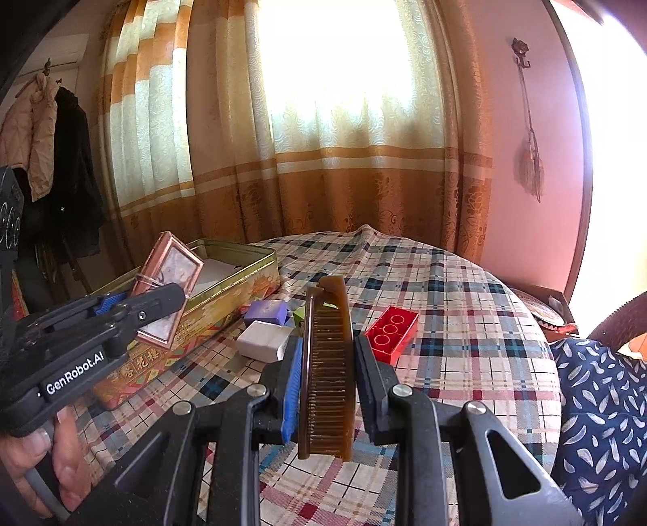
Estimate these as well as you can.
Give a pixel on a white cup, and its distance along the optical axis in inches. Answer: I can't answer that: there isn't a white cup in the photo.
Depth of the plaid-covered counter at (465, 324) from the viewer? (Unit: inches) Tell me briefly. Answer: I'd say 8.6 inches.
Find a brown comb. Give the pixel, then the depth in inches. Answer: (328, 364), 4.4 inches
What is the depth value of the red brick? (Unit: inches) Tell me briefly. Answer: 8.3 inches or so.
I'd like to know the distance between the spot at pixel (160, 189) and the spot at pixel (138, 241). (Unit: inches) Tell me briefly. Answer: Approximately 17.6 inches.
